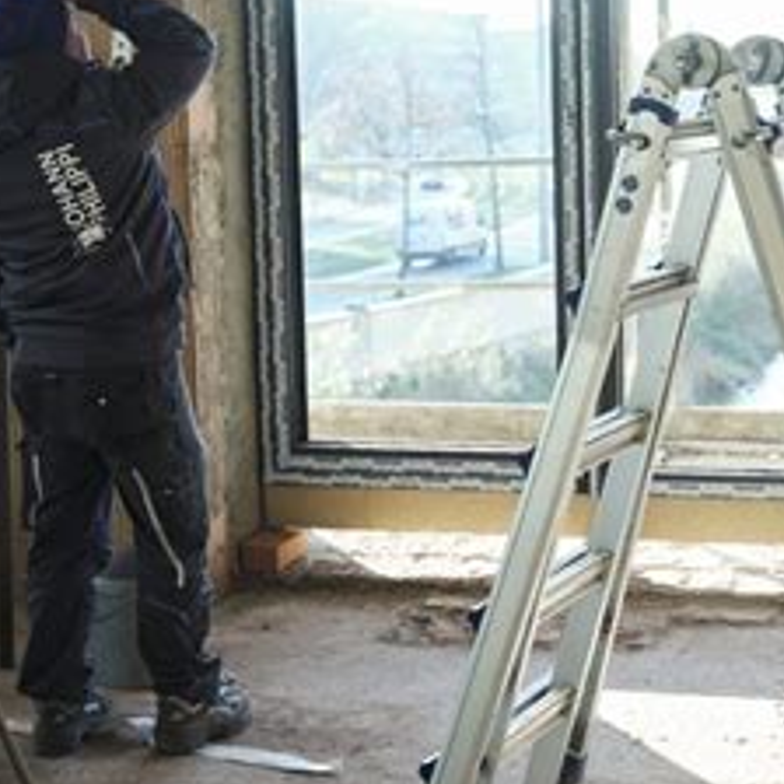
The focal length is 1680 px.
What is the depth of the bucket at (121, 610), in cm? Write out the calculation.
Opposite edges: (113, 552), (129, 690)
True size ≈ 29.7 cm
Size in pixels = sqrt((129 - 113)^2 + (690 - 552)^2) = 139 px
Distance = focal length * true size / size in pixels = 1680 * 29.7 / 139 = 359.0 cm
